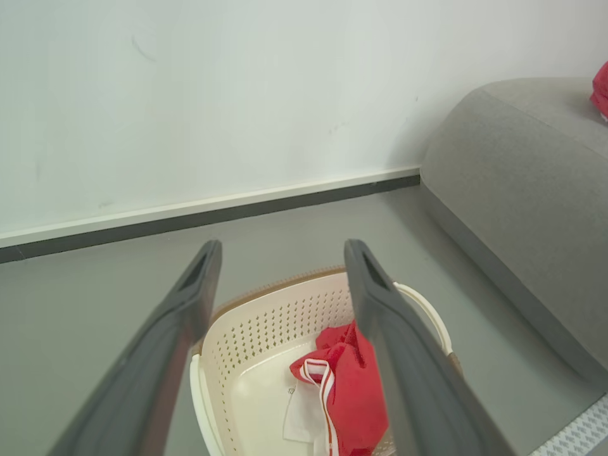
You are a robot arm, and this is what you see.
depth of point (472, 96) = 61 centimetres
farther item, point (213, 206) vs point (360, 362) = point (213, 206)
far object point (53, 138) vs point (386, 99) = point (386, 99)
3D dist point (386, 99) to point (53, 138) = 62 centimetres
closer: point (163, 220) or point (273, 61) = point (273, 61)
